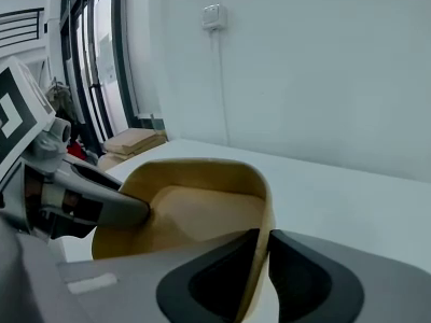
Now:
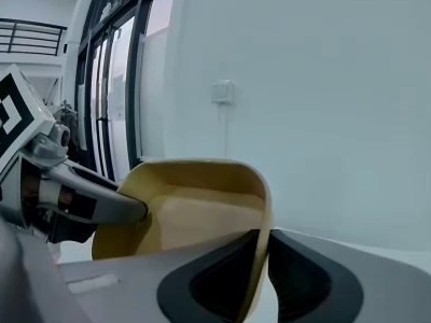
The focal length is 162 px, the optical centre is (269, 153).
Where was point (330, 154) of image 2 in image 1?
[338, 74]
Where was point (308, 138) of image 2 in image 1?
[313, 56]
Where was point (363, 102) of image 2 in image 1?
[373, 17]
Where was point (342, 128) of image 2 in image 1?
[350, 45]
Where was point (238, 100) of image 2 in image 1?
[232, 23]
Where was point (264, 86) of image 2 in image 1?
[260, 4]
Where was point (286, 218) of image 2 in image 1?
[291, 150]
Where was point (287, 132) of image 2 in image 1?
[288, 52]
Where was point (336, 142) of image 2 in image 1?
[345, 60]
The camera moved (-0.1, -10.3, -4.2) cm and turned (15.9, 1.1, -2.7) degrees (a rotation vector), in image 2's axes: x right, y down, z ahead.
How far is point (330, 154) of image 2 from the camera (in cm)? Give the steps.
Match in image 1: (338, 74)
Lens distortion: too large to triangulate
Depth by eye ≈ 53.8 cm
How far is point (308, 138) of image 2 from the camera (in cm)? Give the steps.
Match in image 1: (313, 56)
Lens distortion: too large to triangulate
Depth by eye ≈ 55.3 cm
